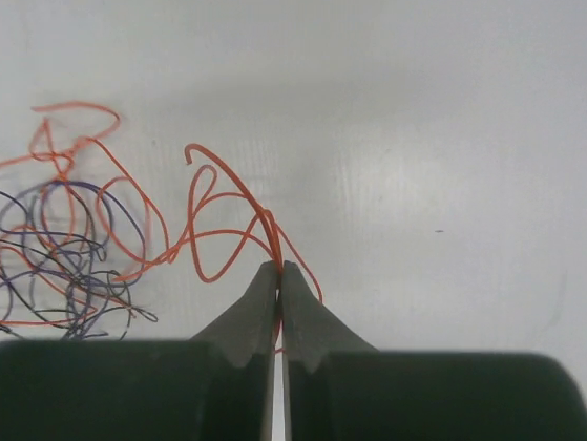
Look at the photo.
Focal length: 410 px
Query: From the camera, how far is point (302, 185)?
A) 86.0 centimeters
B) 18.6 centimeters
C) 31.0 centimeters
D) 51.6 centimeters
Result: C) 31.0 centimeters
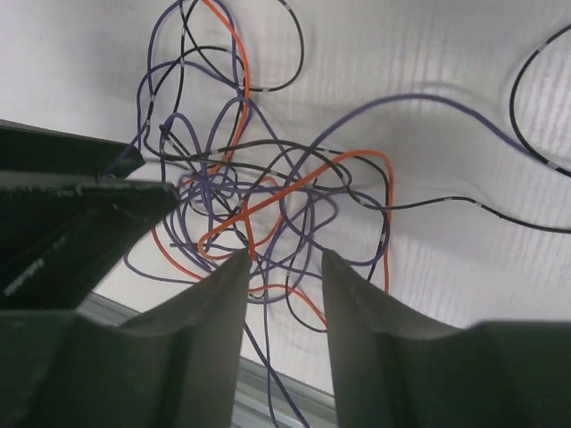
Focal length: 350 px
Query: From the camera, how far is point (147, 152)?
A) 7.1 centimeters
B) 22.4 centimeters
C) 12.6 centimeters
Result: B) 22.4 centimeters
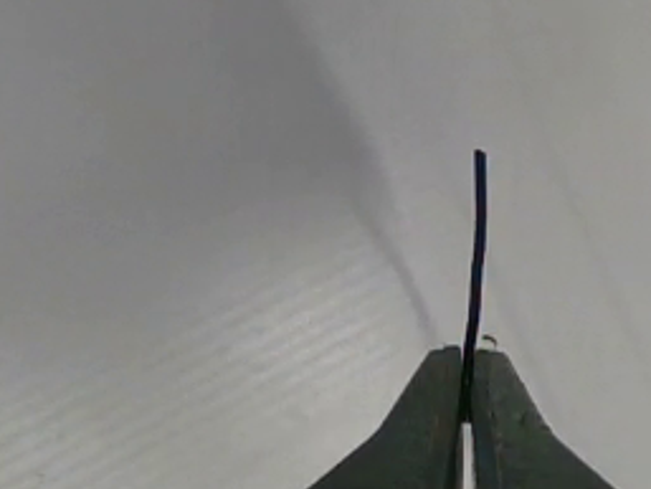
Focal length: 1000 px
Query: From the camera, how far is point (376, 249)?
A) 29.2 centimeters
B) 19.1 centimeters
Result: B) 19.1 centimeters
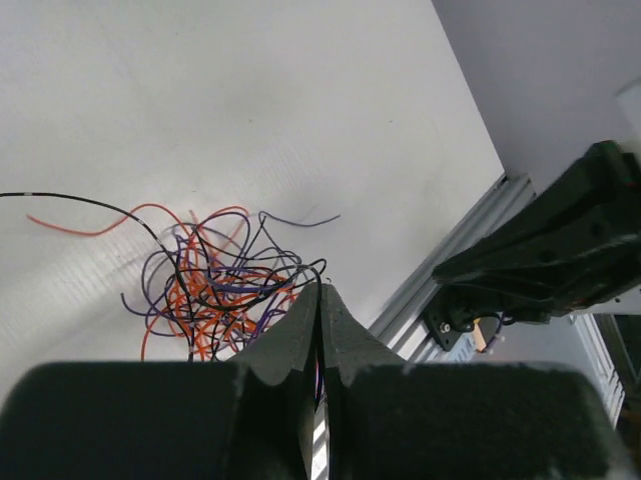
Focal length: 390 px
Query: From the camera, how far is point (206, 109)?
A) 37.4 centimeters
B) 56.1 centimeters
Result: A) 37.4 centimeters
